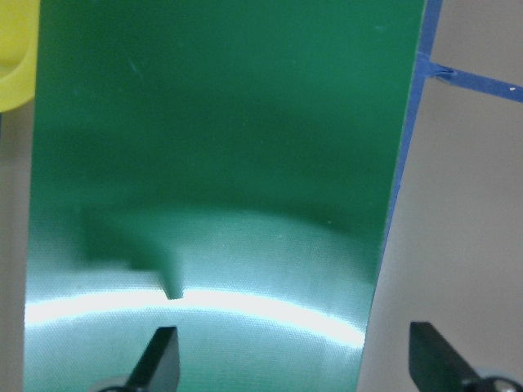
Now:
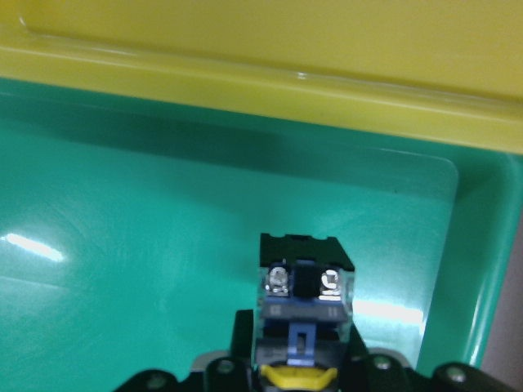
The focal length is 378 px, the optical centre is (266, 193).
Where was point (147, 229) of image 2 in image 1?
out of view
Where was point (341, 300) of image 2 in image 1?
moved
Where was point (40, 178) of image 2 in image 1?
out of view
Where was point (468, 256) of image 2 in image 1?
out of view
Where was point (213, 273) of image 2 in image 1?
out of view
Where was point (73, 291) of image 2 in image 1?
out of view
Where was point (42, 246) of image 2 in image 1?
out of view
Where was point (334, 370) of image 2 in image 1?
on the gripper
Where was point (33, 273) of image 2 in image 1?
out of view
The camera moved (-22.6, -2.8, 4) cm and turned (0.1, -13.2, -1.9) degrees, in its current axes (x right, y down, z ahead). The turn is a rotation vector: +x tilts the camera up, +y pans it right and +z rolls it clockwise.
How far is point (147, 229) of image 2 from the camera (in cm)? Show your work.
Same point in image 1: out of view, so can't triangulate
Depth by eye ≈ 20.8 cm
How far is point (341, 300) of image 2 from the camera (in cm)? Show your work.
Same point in image 1: it moved, so can't triangulate
Depth by eye ≈ 11.6 cm
